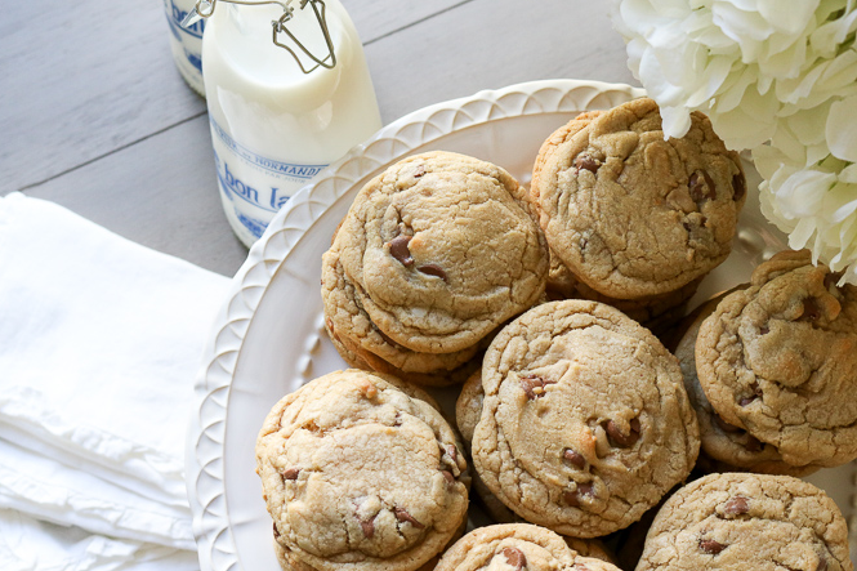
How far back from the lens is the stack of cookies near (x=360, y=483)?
about 42.7 centimetres
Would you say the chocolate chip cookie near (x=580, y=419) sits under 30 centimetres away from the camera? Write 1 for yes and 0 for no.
0
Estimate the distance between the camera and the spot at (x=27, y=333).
about 55.8 centimetres
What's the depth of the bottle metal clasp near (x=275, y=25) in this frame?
about 46.3 centimetres
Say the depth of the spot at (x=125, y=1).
about 63.0 centimetres
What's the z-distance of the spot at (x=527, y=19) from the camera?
about 61.9 centimetres
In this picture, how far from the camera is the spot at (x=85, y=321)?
about 56.2 centimetres
